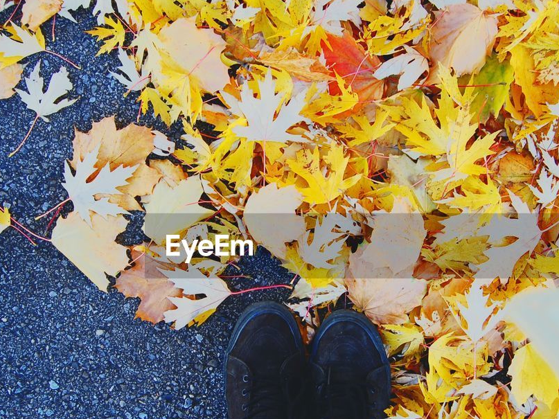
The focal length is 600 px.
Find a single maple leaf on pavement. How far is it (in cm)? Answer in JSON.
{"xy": [45, 97], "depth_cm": 73.4}
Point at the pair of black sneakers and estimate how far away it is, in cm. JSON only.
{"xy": [307, 390], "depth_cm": 79.3}
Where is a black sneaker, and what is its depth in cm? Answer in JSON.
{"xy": [267, 386], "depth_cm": 77.4}
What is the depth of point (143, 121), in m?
0.73
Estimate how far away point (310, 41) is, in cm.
67.7
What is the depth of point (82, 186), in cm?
72.2
